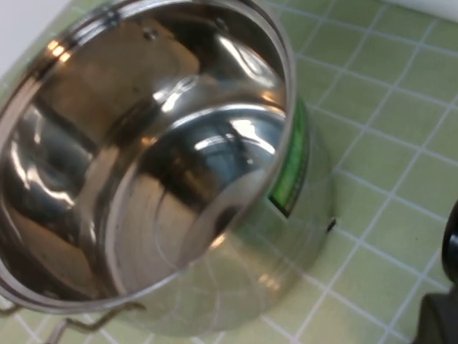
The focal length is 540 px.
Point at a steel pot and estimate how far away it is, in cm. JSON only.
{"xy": [158, 188], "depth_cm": 45.2}
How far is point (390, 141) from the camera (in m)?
0.422
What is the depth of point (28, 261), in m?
0.348
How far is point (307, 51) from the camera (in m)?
0.498
